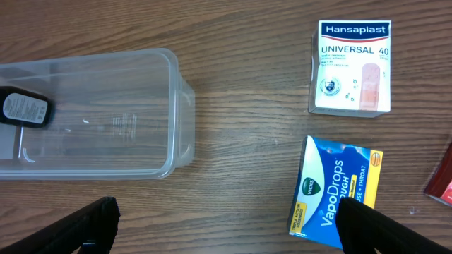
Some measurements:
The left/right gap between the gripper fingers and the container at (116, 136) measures 16.1 cm to the left.
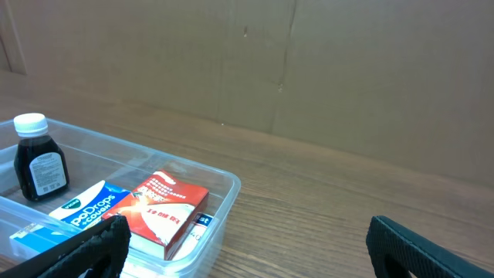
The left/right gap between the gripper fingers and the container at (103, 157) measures 19.2 cm to the left.
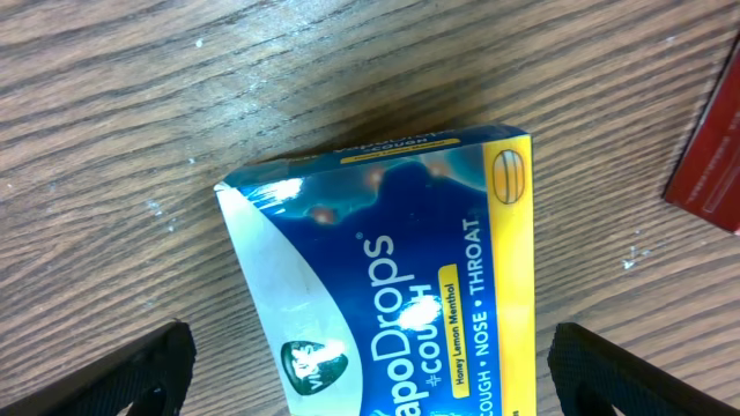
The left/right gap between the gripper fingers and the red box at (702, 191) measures 10.6 cm to the right.
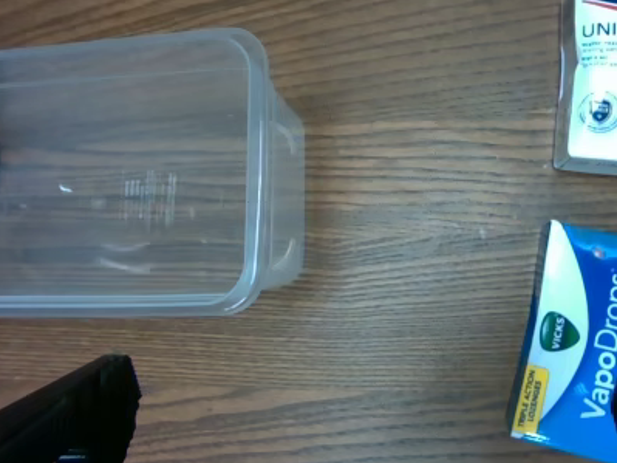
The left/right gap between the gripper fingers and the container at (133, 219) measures 16.1 cm to the left.
